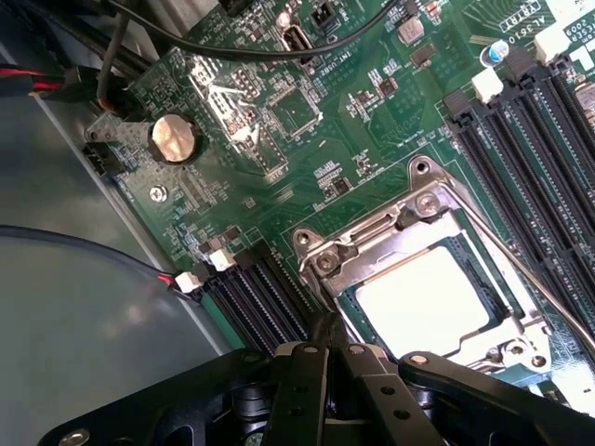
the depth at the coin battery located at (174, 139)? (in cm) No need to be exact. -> 16 centimetres.
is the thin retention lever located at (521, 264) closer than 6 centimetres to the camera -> No.
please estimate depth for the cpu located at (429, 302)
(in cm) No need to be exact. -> 15 centimetres.
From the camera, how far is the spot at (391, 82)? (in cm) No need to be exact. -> 14 centimetres.
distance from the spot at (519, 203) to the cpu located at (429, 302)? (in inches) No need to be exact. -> 2 inches.
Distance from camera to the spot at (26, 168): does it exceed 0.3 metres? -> No.
